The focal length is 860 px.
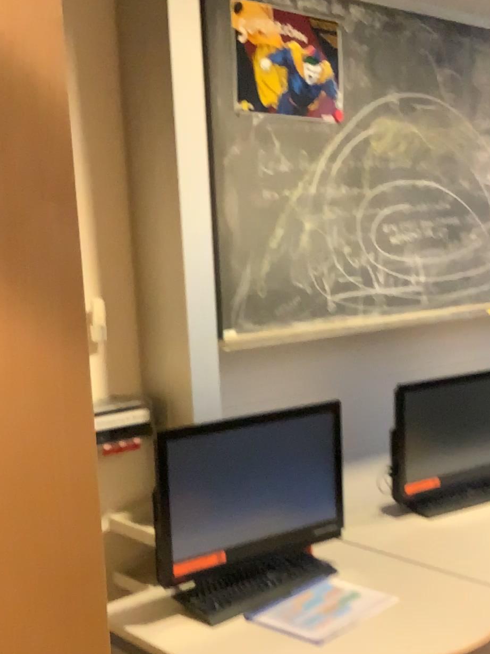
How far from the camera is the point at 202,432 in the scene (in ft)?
7.04

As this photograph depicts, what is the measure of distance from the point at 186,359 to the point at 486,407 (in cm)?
115

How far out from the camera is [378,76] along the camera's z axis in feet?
9.17

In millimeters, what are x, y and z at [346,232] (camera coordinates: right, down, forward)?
(321, -299, 2728)

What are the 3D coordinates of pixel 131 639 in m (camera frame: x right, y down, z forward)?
(-0.27, 0.73, 1.96)

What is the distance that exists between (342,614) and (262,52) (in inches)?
61.0

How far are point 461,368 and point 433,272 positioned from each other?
2.10 ft

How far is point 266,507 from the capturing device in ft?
7.33

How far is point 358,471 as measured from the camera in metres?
3.14

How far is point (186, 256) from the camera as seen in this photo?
7.66 ft

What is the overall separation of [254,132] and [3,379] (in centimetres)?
152

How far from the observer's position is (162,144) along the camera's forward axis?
7.66ft

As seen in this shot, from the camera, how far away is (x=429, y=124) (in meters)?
2.98

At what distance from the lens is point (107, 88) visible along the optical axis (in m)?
2.32

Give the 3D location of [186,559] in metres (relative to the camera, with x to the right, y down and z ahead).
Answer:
(-0.14, 0.58, 2.10)

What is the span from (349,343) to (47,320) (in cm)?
205

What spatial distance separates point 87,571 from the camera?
1.25m

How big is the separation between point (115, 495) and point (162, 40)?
1.29m
